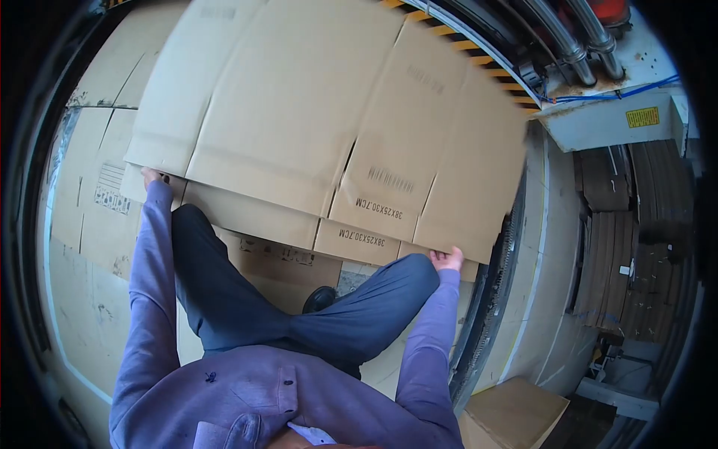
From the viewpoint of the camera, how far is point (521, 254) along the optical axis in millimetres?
1152

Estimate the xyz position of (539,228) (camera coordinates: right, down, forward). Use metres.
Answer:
(1.250, 0.004, 1.247)

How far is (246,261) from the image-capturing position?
0.655 m

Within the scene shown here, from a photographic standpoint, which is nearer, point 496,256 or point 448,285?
point 448,285

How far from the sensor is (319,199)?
21.18 inches

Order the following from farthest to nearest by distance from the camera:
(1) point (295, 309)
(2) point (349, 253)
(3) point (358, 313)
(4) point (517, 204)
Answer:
1. (4) point (517, 204)
2. (1) point (295, 309)
3. (2) point (349, 253)
4. (3) point (358, 313)

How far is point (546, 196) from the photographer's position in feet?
4.251

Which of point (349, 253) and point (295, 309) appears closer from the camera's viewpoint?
point (349, 253)

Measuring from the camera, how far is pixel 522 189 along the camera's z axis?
36.50 inches

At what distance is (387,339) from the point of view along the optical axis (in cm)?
48.3

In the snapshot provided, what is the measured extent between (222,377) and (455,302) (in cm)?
47.5

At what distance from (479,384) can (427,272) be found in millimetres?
1292

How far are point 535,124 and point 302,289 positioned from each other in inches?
74.21

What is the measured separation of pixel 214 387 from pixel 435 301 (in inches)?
18.02

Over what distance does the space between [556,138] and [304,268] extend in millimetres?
1469

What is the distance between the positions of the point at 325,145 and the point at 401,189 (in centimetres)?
22.9

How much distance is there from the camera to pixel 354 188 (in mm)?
554

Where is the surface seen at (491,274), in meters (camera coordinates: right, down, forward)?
(0.631, 0.223, 0.964)

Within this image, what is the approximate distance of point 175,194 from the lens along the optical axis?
43.8 cm

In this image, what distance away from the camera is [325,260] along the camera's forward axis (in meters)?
0.743

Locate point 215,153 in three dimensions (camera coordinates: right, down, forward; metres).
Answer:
(-0.343, -0.176, 0.441)

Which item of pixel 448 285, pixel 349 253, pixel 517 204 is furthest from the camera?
pixel 517 204

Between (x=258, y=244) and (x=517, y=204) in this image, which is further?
(x=517, y=204)
